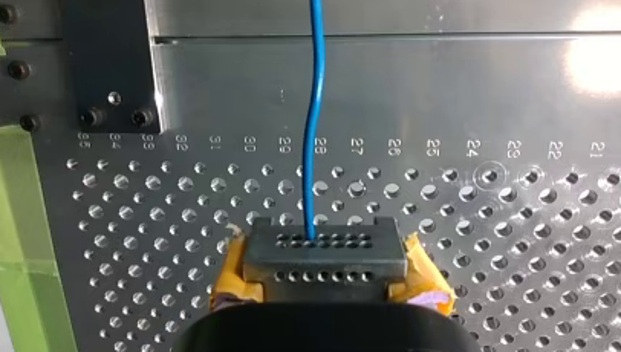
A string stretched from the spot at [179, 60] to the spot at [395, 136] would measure 12.2 cm.
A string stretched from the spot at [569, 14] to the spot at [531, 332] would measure 17.4 cm.
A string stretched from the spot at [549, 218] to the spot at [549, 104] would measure 6.0 cm.
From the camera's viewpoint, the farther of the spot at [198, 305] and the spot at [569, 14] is the spot at [198, 305].
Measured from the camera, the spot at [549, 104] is 22.7 cm away.
